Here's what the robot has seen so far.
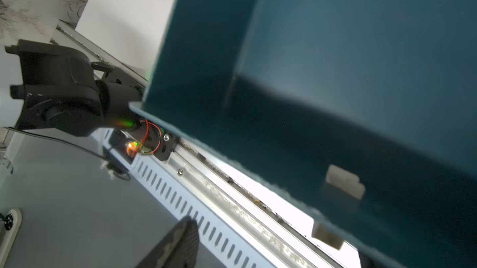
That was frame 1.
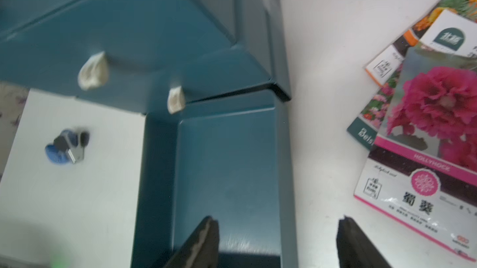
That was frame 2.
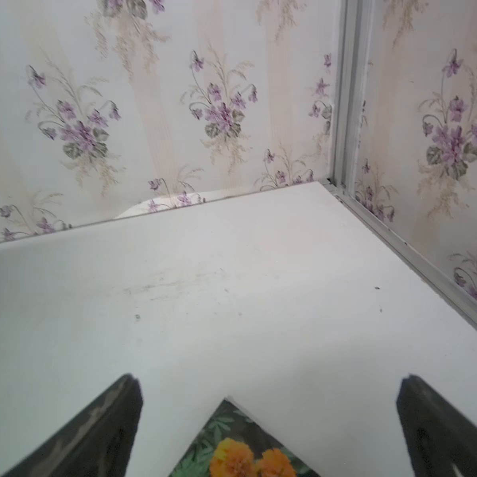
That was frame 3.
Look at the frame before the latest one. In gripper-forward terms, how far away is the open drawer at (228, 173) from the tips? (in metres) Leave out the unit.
0.169
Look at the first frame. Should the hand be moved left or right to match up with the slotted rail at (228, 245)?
left
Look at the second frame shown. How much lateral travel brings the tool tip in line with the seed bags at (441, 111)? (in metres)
0.176 to the right
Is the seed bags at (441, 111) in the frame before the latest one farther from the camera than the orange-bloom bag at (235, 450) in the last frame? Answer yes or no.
Yes.
